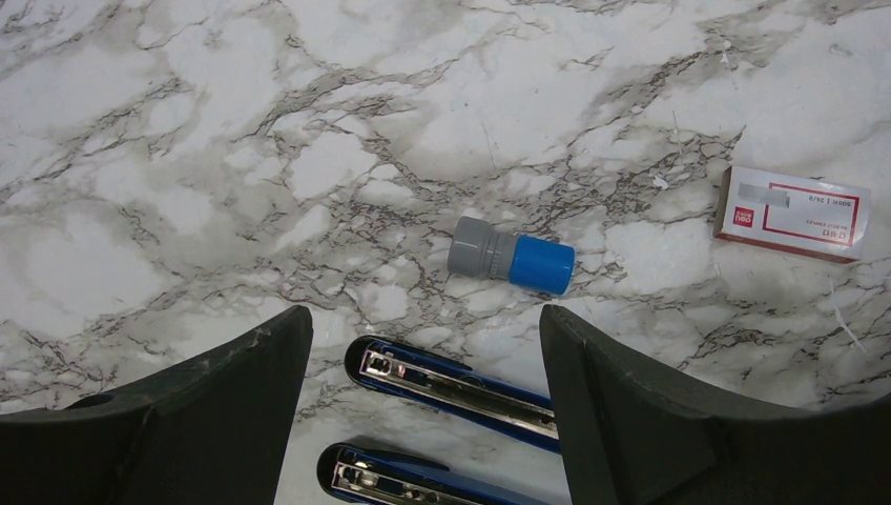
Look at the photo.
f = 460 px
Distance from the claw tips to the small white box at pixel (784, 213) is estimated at twenty-one centimetres.
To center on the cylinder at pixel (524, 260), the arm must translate right.
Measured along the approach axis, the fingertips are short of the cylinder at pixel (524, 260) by seven centimetres.
